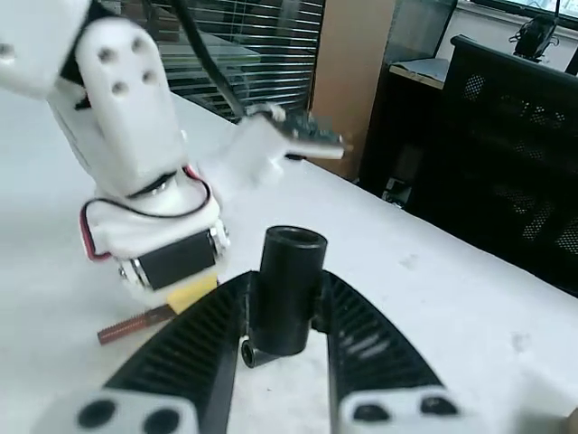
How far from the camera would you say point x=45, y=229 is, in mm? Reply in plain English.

Point x=45, y=229 appears at a camera distance of 308 mm.

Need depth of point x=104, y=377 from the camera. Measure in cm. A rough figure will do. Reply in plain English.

In camera coordinates, point x=104, y=377 has a depth of 22 cm.

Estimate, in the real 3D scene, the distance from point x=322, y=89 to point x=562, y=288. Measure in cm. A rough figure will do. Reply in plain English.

distance from point x=322, y=89 to point x=562, y=288 is roughly 80 cm

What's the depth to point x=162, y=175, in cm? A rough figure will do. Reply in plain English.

The distance from the camera to point x=162, y=175 is 18 cm.

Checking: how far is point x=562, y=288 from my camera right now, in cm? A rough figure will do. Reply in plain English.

Seen from the camera, point x=562, y=288 lies at a depth of 55 cm.

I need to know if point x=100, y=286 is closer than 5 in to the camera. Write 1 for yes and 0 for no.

0

